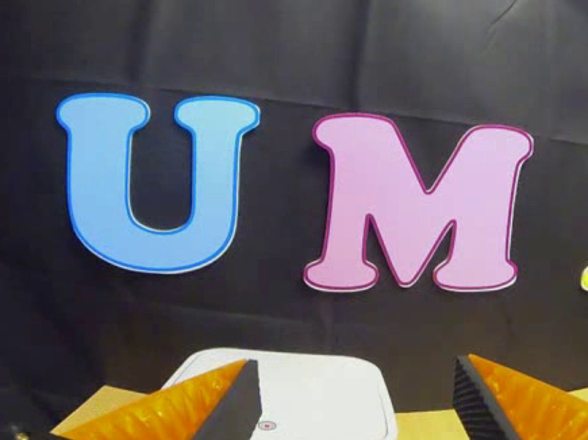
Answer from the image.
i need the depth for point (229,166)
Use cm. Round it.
Looks like 65 cm.
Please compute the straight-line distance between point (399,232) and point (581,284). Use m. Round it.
My estimate is 0.38 m.
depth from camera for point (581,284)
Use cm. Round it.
Point (581,284) sits about 66 cm away.
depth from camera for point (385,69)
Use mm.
Its depth is about 629 mm.
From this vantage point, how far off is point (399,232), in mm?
The depth is 658 mm.
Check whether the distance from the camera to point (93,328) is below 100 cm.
yes
